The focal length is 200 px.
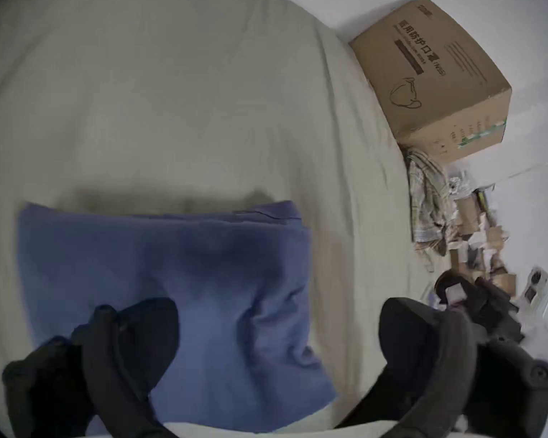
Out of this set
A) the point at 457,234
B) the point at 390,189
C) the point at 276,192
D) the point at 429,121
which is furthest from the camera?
the point at 457,234

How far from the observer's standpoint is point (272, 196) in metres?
0.214

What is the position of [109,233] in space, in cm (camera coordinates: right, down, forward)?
(-10.0, 1.0, 9.9)

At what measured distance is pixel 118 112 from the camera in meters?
0.131

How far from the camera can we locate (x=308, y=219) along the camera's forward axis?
237 millimetres

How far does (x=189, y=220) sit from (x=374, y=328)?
1.014 ft

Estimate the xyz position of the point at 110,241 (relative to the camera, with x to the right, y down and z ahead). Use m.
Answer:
(-0.099, 0.015, 0.098)

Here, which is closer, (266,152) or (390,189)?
(266,152)

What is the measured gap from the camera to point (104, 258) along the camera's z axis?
3.66 inches

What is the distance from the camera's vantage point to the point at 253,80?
0.238 meters

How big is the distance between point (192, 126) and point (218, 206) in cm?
8.3

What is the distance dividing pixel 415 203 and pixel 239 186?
0.536m

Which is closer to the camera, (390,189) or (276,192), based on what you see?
(276,192)

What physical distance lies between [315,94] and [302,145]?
0.148 metres

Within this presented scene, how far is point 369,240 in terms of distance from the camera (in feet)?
1.015

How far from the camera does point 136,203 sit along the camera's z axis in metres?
0.135

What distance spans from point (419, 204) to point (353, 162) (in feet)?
1.111

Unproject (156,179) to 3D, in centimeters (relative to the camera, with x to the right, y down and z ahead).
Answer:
(-9.6, -3.1, 14.8)

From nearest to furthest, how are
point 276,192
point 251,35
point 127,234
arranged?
point 127,234, point 276,192, point 251,35

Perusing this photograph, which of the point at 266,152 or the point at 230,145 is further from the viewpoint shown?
the point at 266,152

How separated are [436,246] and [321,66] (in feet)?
2.259

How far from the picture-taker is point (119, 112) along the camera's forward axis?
0.132 metres

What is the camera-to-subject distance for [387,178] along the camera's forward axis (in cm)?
43.1
